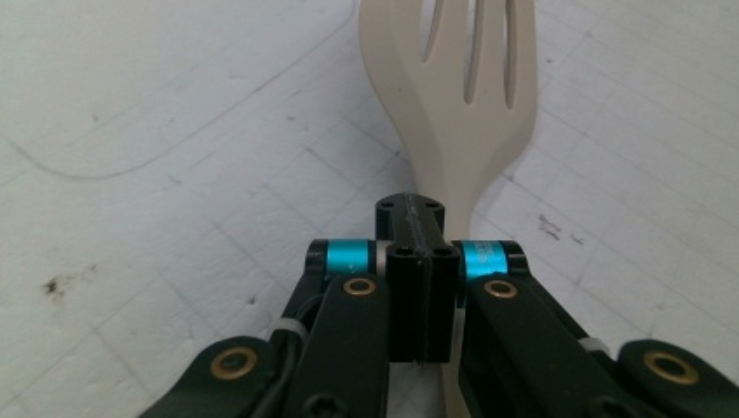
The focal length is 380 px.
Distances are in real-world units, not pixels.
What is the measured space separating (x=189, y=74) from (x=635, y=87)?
182mm

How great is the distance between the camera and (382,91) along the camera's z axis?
0.097 meters

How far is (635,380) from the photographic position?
50 millimetres

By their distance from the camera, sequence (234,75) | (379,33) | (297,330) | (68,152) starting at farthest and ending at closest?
(234,75)
(68,152)
(379,33)
(297,330)

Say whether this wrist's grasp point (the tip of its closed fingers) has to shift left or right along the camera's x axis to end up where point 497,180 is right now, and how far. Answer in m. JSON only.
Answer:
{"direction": "right", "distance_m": 0.035}

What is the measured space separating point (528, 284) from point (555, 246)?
5.6cm

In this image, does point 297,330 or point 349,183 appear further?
point 349,183

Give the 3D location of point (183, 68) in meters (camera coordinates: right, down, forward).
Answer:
(-0.070, -0.053, 0.141)

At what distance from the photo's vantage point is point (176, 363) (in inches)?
3.74

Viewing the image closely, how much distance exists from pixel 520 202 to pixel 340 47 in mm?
93

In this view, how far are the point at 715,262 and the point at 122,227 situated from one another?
7.38 inches

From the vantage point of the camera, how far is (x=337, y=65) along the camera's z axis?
150mm

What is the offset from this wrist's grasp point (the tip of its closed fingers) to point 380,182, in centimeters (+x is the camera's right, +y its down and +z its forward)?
(-0.6, -1.6, 1.3)

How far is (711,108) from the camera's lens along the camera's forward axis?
159 mm

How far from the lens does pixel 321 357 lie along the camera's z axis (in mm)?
51

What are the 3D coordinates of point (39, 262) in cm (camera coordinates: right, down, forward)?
(-9.1, 1.5, 10.3)

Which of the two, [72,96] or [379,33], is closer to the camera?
[379,33]

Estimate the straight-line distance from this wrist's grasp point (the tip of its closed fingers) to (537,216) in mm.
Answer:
48

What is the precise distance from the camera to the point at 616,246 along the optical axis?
12.3 cm

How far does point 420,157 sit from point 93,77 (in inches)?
4.86

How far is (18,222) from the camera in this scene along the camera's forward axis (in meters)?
0.108

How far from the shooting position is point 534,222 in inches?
4.90

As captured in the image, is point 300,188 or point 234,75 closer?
point 300,188

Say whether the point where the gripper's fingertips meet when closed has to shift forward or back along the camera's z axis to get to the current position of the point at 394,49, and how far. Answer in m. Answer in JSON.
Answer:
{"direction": "back", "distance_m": 0.018}

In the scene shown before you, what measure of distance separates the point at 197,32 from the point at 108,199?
0.257 ft

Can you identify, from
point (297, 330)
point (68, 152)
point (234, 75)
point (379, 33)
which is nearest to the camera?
point (297, 330)

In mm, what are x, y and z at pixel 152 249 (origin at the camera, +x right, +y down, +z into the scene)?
(-62, 12, 108)
